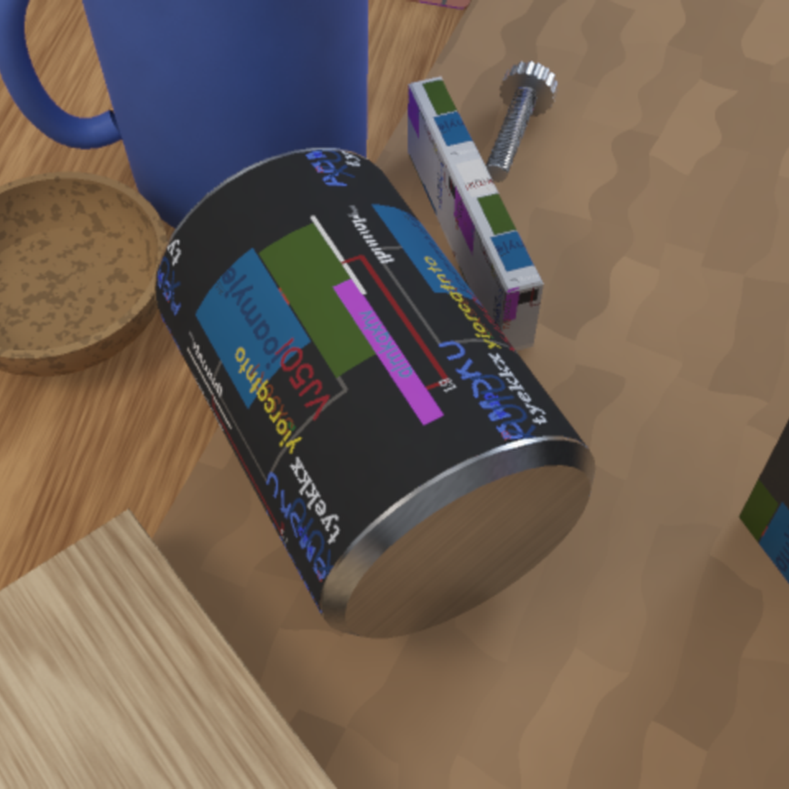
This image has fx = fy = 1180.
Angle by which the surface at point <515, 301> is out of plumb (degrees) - 0 degrees
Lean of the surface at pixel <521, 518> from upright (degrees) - 0 degrees
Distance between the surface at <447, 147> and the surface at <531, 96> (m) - 0.06 m
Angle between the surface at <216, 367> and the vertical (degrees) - 24 degrees
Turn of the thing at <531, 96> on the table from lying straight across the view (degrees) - 72 degrees
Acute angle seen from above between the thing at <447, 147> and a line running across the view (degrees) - 73 degrees
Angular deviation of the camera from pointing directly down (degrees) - 34 degrees
